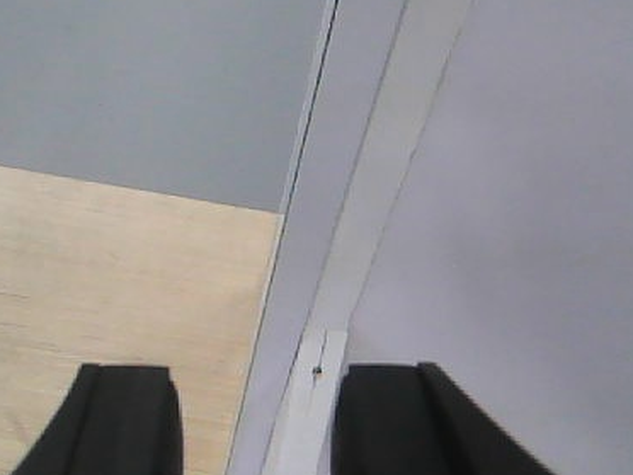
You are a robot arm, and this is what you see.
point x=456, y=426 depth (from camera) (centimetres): 10.0
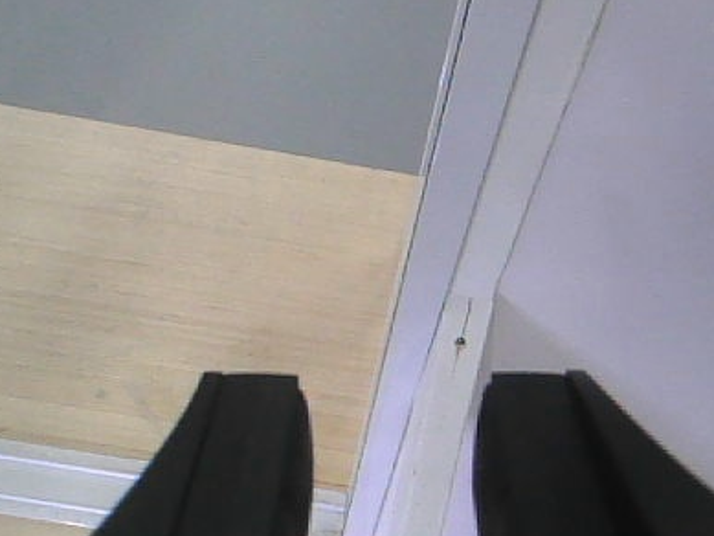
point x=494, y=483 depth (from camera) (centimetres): 10.0
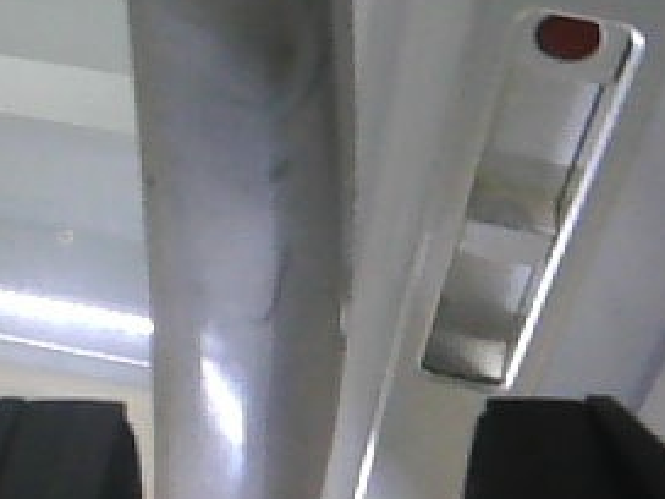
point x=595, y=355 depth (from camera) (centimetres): 19.1
